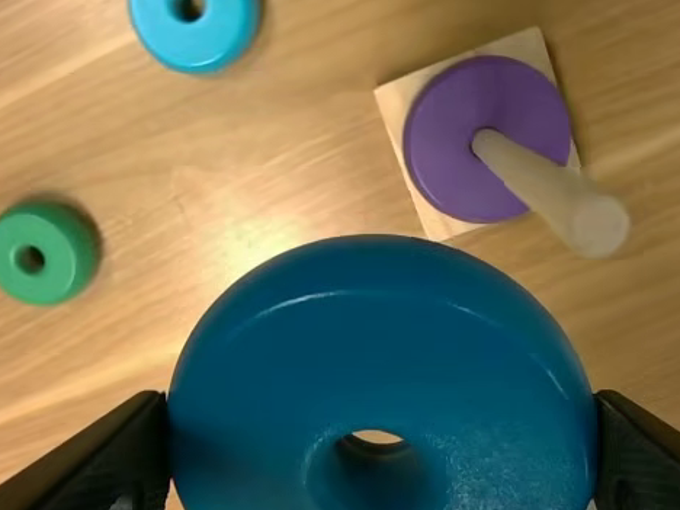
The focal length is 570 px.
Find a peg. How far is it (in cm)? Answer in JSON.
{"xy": [554, 192], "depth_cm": 13.6}
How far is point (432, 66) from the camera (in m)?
0.27
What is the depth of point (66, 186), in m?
0.31
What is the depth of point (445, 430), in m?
0.08
